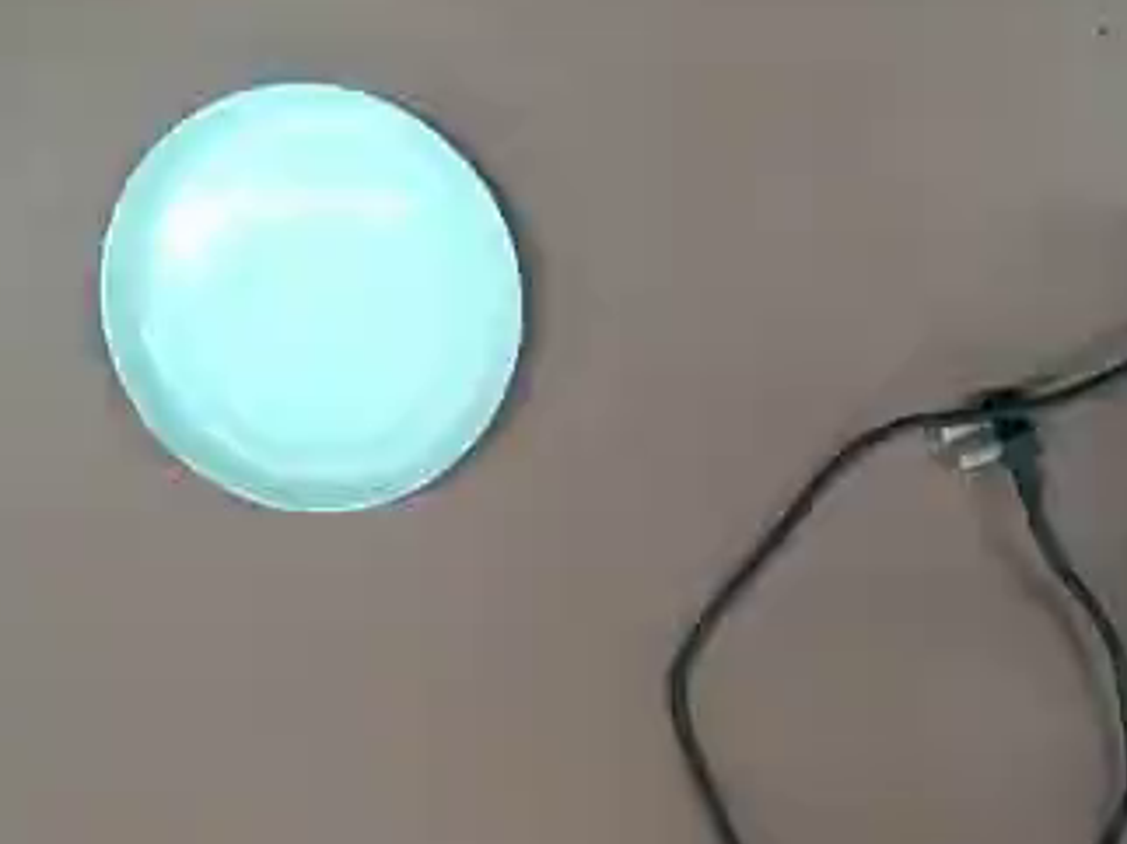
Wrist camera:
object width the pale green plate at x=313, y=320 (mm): 186
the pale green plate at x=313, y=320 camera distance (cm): 61
